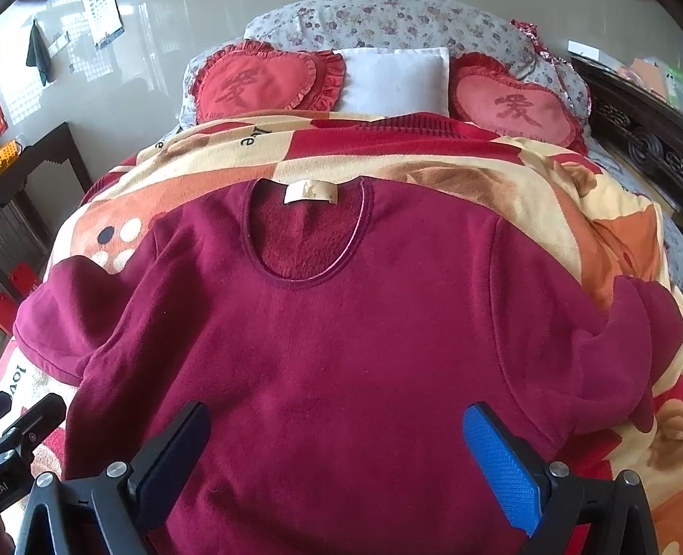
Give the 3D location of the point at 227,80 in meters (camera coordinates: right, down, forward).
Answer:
(-0.294, -0.545, 0.647)

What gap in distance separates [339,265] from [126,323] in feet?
0.619

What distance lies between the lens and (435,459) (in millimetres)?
145

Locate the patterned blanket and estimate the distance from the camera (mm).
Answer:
(501, 178), 284 mm

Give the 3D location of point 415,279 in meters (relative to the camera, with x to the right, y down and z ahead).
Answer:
(0.054, 0.001, 0.216)

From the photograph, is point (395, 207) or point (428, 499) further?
point (395, 207)

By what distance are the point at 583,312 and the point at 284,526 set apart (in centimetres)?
26.0

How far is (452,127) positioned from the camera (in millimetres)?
437

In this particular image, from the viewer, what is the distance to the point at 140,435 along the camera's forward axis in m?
0.160

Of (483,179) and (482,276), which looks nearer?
(482,276)

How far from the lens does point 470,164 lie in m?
0.304

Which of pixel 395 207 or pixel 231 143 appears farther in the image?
pixel 231 143

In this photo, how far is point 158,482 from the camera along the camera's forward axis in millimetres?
57

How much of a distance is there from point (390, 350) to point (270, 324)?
89mm

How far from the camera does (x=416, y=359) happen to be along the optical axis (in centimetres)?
18.6

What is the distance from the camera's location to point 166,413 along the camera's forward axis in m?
0.171

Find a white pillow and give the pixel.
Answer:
(394, 82)

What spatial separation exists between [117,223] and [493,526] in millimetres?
481

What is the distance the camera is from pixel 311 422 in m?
0.171
